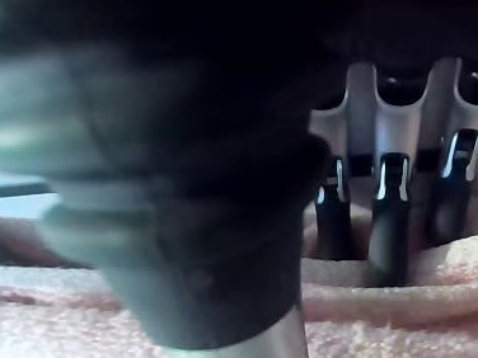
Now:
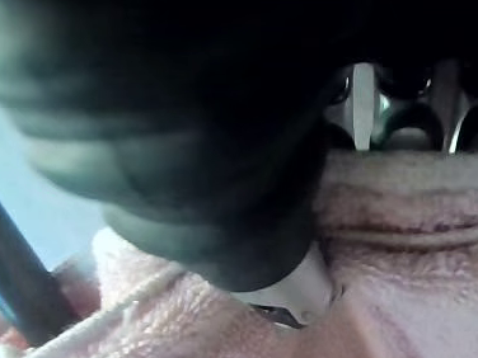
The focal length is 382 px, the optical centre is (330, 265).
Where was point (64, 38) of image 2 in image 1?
on the gripper
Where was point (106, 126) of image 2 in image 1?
on the gripper
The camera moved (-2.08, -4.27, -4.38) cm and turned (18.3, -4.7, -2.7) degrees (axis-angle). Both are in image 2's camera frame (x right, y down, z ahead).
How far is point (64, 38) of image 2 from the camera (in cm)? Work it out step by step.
In image 1: it moves with the camera, so can't triangulate
Depth by eye ≈ 3.9 cm
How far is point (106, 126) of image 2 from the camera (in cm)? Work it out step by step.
In image 1: it moves with the camera, so can't triangulate
Depth by eye ≈ 4.7 cm
